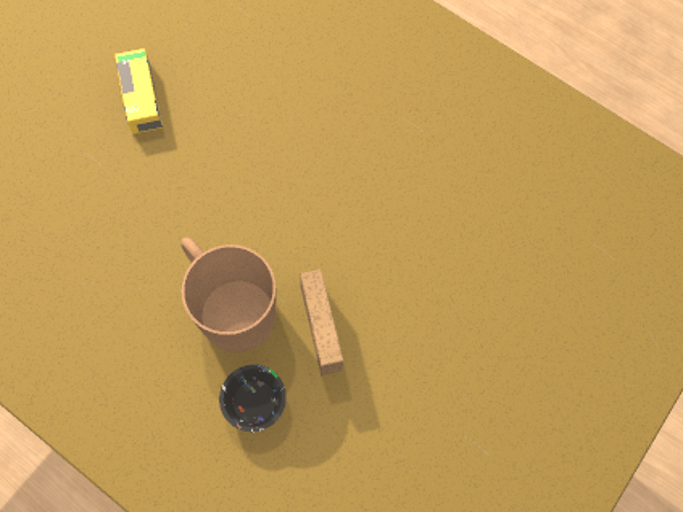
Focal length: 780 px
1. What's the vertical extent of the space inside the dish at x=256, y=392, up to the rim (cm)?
About 2.1 centimeters
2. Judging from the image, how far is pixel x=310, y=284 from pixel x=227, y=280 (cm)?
About 8.7 centimeters
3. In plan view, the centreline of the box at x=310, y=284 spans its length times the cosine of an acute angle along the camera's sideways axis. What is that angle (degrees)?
About 77 deg
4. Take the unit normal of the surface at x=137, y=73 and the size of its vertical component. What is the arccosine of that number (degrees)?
About 0 deg
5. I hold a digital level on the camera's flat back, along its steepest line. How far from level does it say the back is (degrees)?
About 20 deg
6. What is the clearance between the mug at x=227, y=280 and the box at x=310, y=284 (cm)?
About 2.5 centimeters
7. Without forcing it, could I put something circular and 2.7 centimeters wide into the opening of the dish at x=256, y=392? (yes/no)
Yes
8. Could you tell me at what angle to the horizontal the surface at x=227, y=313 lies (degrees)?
About 0 deg
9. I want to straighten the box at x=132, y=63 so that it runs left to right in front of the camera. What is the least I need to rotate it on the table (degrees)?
About 75 deg
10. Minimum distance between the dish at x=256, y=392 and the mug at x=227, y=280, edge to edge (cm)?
About 1.7 centimeters
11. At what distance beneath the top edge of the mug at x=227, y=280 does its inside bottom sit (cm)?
About 8.1 centimeters
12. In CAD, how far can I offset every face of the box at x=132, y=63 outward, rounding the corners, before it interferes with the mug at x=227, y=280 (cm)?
About 14.7 centimeters
